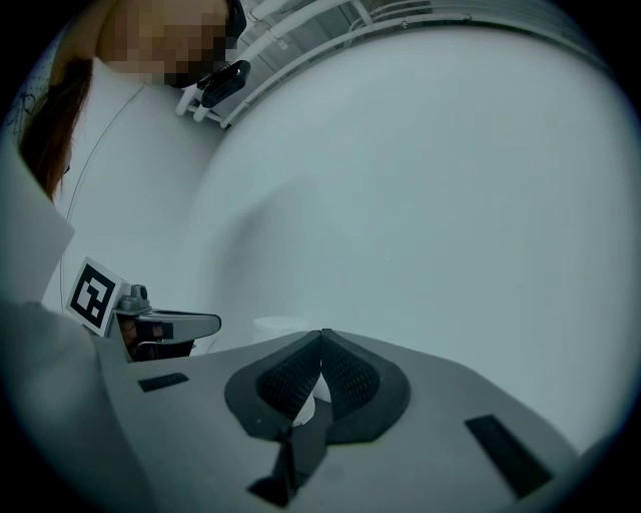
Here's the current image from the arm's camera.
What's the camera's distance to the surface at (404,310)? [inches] 4.8 in
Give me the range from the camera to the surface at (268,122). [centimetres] 45.7 cm
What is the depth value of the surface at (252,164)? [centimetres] 38.4 cm
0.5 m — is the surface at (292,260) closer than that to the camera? yes
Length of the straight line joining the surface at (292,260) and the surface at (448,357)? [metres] 0.203 m
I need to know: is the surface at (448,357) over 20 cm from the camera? no
